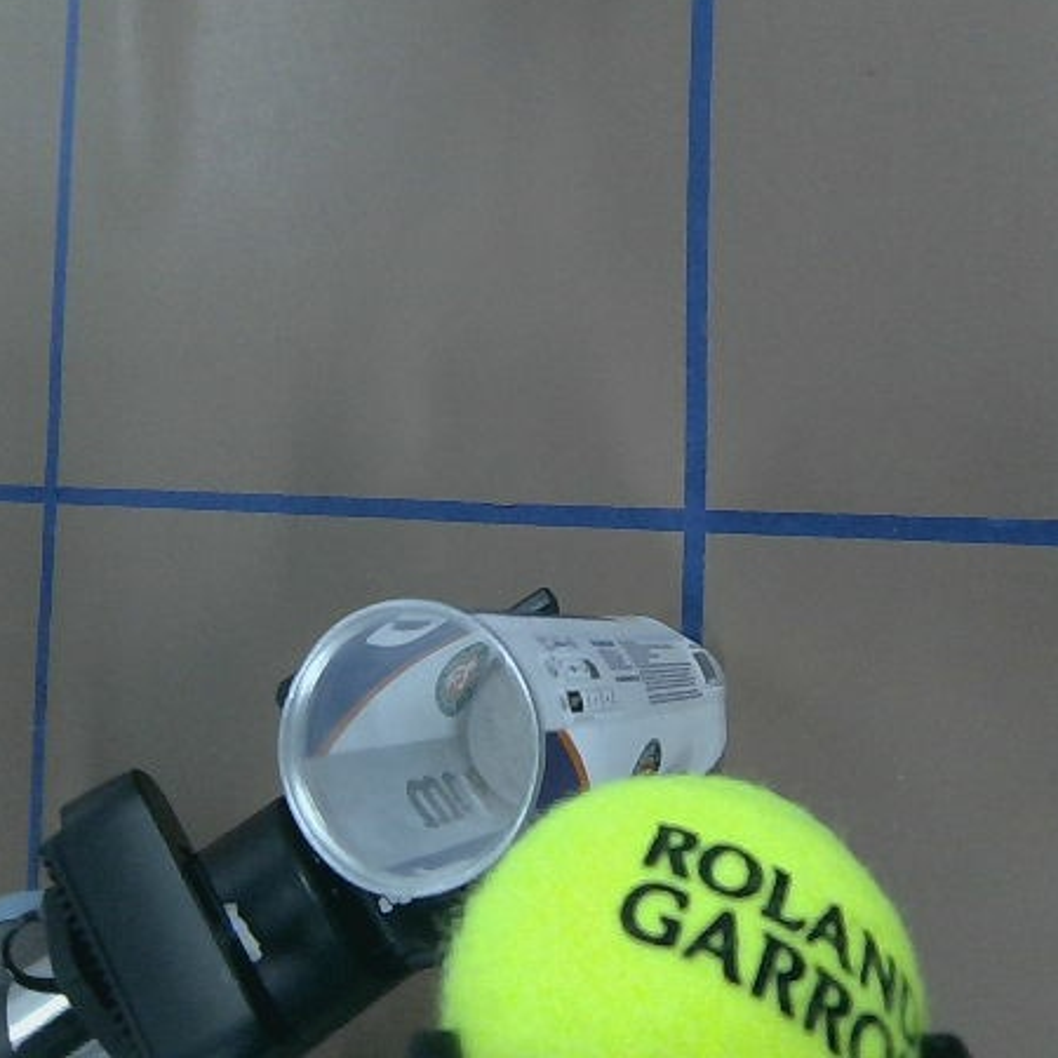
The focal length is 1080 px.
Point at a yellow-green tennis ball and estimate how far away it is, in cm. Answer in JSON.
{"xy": [678, 915], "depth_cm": 13.4}
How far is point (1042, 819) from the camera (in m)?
0.412
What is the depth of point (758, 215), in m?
0.466
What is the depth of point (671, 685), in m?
0.384
